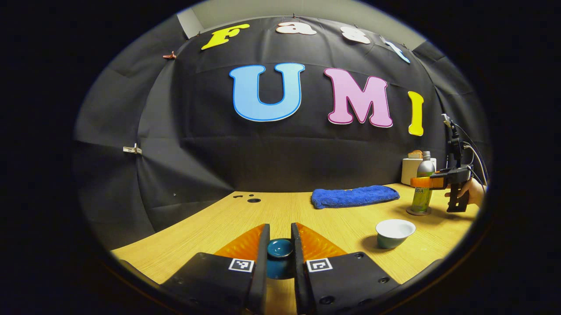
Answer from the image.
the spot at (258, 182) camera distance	669 millimetres
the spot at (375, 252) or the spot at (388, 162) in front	the spot at (375, 252)
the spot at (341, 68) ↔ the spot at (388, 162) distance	618 millimetres
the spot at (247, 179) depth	657 millimetres
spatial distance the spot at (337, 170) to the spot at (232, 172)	504 millimetres
